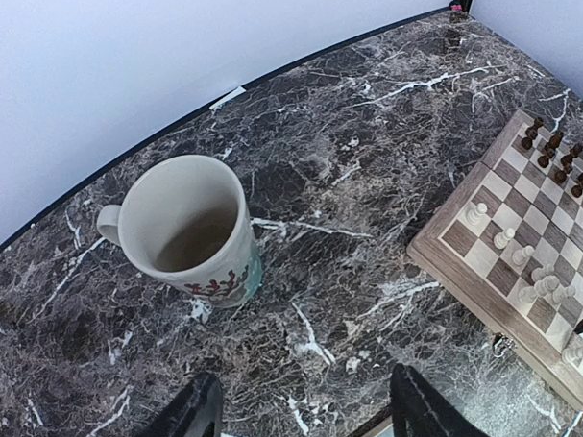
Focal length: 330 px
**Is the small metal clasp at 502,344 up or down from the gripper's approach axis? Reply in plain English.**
For pointing at the small metal clasp at 502,344, the required vertical shift in gripper coordinates is down.

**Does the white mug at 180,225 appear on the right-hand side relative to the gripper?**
no

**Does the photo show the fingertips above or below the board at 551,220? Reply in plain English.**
The fingertips appear below the board at 551,220 in the photo.

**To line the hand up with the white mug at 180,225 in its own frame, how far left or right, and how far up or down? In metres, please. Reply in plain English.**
To line the gripper up with the white mug at 180,225 in its own frame, it should move 0.110 m left and 0.039 m down.

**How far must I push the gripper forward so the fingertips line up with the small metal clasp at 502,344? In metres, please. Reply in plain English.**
The forward distance from the fingertips along the approach axis to the small metal clasp at 502,344 is 0.133 m.

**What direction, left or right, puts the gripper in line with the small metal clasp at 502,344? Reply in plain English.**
The lateral correction needed for the small metal clasp at 502,344 is to the right.

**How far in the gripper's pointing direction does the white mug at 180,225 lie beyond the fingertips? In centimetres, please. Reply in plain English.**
Only counting the approach direction, the white mug at 180,225 is forward of the fingertip plane by 18.9 cm.

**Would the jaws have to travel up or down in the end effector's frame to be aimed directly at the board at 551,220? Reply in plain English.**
In the gripper's frame, the vertical direction toward the board at 551,220 is down.

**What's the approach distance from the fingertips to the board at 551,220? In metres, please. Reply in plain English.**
Along the gripper's pointing direction, the board at 551,220 lies ahead of the fingertips by 0.214 m.

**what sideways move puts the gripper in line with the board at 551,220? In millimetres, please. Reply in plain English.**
In the left-right direction, the board at 551,220 is displaced from the claw by 289 mm right.

